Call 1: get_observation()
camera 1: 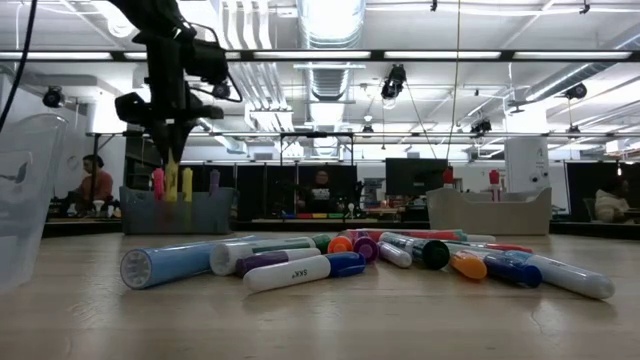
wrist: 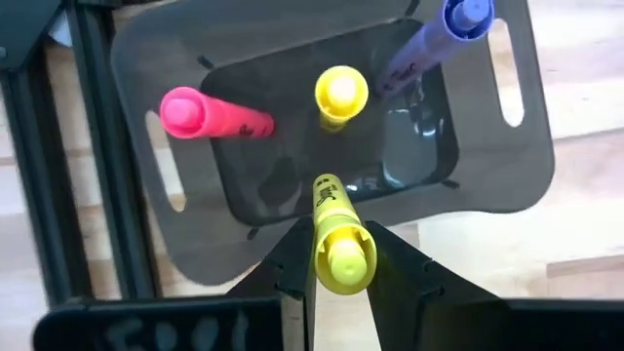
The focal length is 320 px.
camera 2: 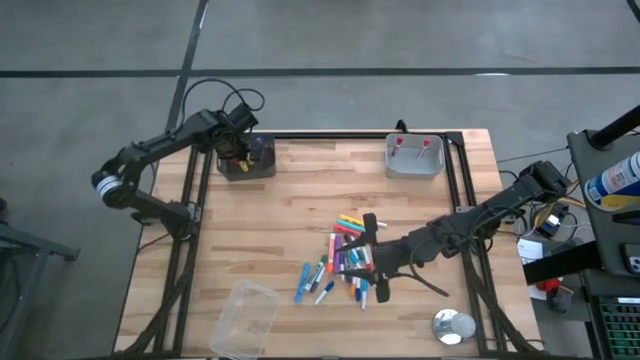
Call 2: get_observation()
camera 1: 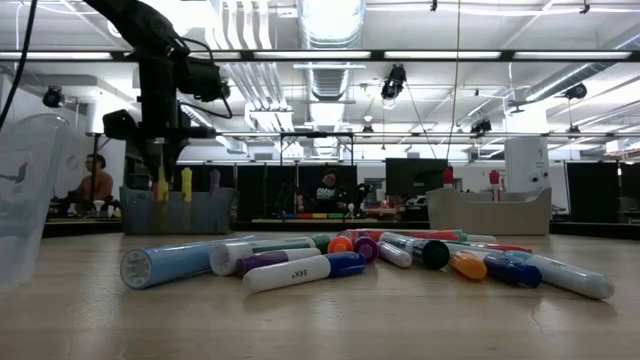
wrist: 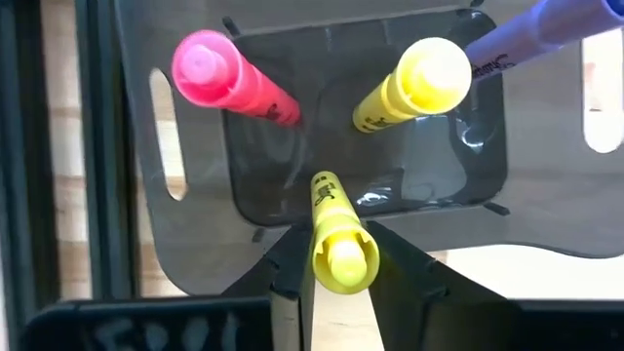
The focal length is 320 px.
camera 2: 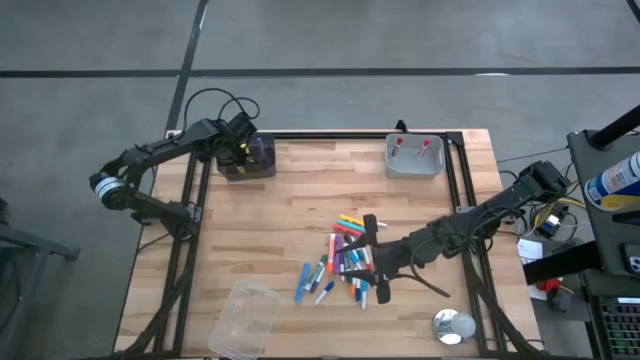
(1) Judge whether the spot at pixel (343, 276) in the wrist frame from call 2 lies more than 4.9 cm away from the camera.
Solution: Yes
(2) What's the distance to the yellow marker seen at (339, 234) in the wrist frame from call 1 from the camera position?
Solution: 9.1 cm
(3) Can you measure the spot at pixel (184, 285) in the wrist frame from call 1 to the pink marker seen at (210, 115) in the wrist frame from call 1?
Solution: 17.8 cm
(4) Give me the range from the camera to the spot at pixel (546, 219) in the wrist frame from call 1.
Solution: 23.6 cm
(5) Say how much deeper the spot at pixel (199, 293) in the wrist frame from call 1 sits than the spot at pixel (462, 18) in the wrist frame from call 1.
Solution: 13.7 cm
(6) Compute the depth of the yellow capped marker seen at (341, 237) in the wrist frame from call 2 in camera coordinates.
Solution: 8.8 cm
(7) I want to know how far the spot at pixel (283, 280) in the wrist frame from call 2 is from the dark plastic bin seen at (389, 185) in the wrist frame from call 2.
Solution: 14.8 cm
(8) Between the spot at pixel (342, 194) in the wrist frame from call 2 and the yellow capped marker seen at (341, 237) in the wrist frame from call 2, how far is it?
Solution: 4.6 cm
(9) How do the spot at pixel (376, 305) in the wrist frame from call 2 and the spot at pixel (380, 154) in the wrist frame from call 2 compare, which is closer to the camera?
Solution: The spot at pixel (376, 305) in the wrist frame from call 2
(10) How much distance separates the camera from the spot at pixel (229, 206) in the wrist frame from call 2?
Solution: 20.4 cm
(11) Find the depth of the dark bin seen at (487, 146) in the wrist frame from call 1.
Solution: 23.1 cm
